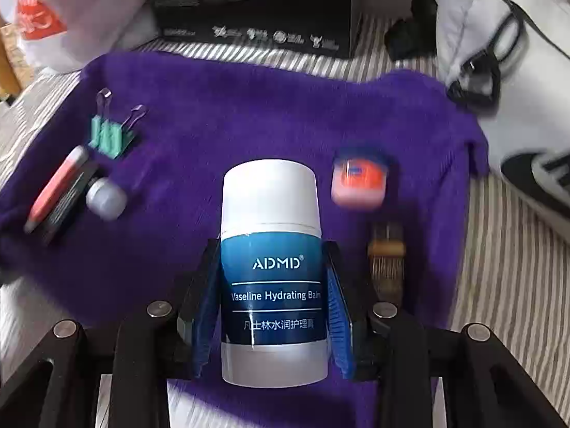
In reality, the blue-white bottle is 3.4 cm wide.
